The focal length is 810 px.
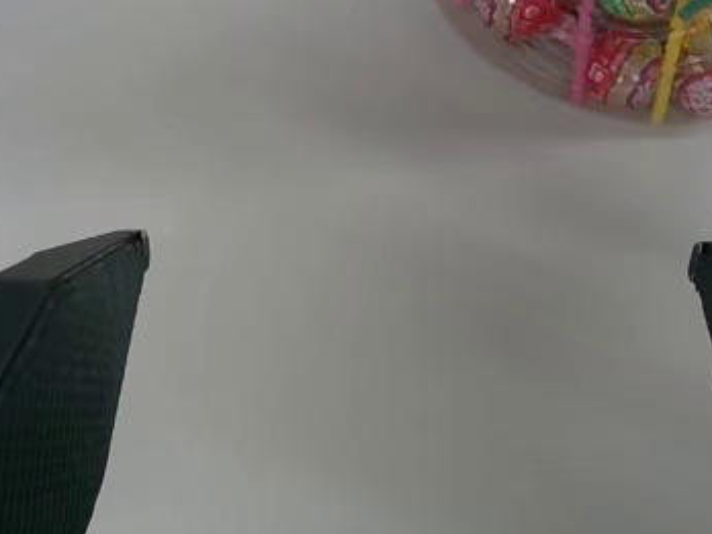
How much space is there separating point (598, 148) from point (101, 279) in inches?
6.75

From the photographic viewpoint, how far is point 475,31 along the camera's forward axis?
0.772 ft

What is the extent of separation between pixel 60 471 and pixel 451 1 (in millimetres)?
201

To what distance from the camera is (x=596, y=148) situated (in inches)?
8.83

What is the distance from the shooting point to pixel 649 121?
0.225 metres

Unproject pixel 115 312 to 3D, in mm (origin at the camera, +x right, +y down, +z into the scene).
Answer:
(-27, 5, 91)

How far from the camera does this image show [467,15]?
0.236 meters

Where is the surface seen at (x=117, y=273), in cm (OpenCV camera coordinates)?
(-2.7, 0.1, 9.2)

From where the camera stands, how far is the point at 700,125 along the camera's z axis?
0.751ft

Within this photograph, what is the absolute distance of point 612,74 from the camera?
21.5cm

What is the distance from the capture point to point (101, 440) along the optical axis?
8.7cm

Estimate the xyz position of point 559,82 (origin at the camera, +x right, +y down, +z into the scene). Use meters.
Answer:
(0.057, -0.052, 0.225)

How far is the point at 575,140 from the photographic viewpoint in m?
0.225

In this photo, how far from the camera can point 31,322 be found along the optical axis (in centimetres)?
6.8
